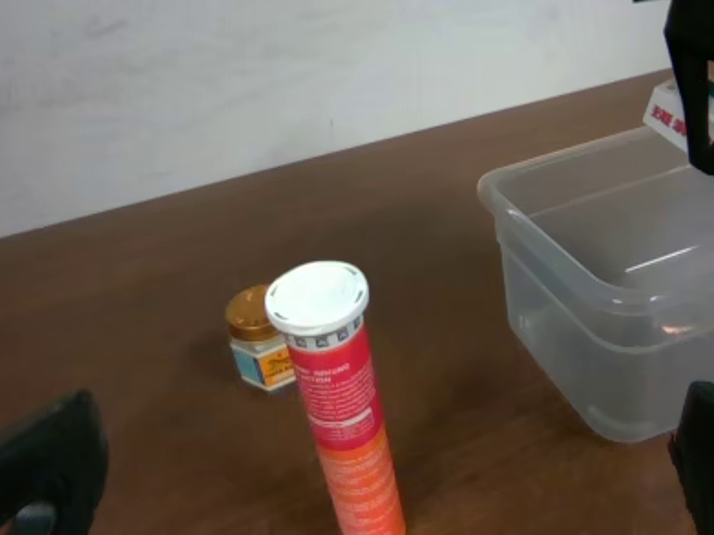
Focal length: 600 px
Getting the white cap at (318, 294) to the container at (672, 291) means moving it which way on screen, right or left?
right
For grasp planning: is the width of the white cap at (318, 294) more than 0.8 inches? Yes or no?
yes
